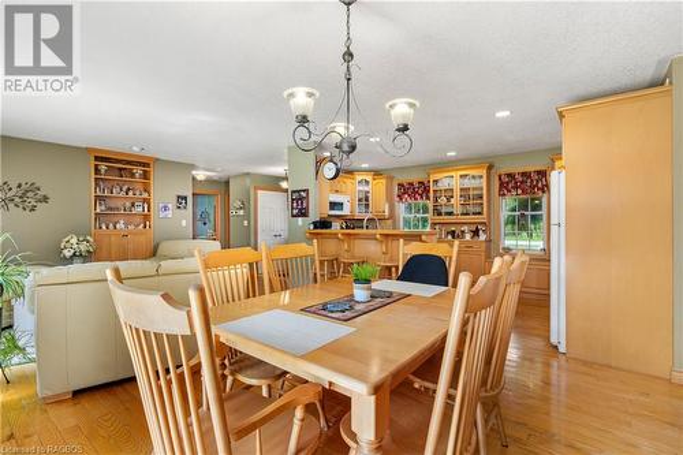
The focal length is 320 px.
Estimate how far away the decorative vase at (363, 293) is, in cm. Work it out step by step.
Endpoints: (362, 281), (362, 302)
Actual span ≈ 11.3 cm
Span in pixels = 302 - 281 = 21 px
Depth = focal length × actual span / span in pixels = 320 × 11.3 / 21 = 172.2 cm
